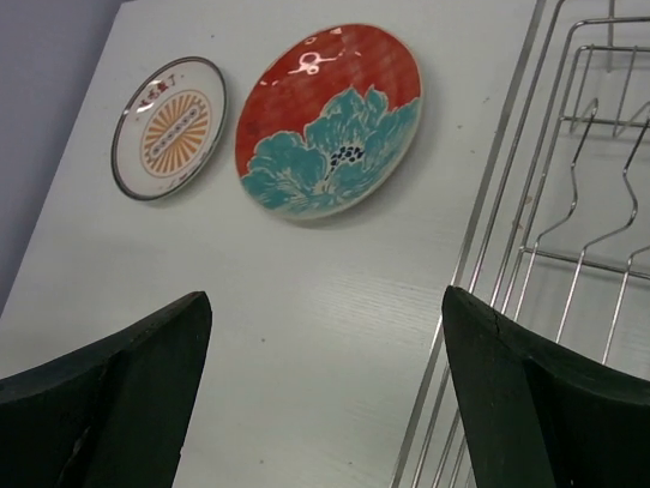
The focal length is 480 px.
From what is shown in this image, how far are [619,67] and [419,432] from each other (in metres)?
0.330

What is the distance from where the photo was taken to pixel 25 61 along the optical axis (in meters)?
0.708

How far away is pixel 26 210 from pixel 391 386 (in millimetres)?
646

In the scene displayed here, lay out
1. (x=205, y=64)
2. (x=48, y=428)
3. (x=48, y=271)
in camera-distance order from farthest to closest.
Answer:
(x=48, y=271) → (x=205, y=64) → (x=48, y=428)

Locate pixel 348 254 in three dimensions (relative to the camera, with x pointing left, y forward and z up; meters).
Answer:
(-0.022, 0.443, -0.010)

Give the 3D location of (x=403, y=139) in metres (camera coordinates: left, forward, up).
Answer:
(-0.070, 0.419, 0.093)

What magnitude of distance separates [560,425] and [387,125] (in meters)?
0.401

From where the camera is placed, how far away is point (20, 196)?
0.732m

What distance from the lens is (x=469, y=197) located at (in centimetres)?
39.8

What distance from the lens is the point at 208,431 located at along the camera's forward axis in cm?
46.8

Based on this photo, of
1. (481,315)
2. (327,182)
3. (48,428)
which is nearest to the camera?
(48,428)

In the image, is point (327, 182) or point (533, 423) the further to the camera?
point (327, 182)

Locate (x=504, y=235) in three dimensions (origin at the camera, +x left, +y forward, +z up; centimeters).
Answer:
(-14.4, 37.6, 0.7)

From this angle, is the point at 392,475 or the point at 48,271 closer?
the point at 392,475

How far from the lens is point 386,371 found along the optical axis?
1.292 ft

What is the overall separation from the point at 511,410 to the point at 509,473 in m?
0.013

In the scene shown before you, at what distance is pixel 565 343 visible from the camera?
1.091 feet

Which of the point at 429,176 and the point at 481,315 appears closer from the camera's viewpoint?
the point at 481,315

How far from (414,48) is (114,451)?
0.465 m

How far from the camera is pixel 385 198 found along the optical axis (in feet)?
1.439

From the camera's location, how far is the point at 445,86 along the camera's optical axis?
43.9cm

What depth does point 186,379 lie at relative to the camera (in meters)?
0.126

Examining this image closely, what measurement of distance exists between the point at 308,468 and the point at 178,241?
11.62 inches
